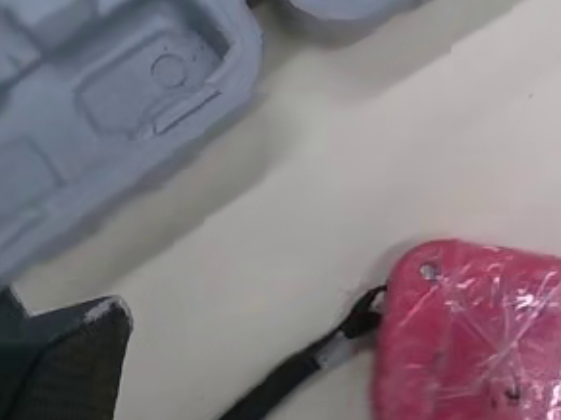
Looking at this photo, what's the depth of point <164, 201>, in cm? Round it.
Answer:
17 cm.
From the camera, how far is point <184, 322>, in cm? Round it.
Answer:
17 cm.
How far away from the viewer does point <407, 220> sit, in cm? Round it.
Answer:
17 cm.
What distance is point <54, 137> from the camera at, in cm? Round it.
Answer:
17 cm.
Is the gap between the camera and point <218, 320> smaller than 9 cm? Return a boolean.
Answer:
False
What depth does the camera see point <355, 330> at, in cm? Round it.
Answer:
16 cm.
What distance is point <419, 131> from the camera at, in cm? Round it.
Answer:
17 cm.
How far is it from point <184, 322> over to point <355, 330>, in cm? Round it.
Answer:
4 cm.
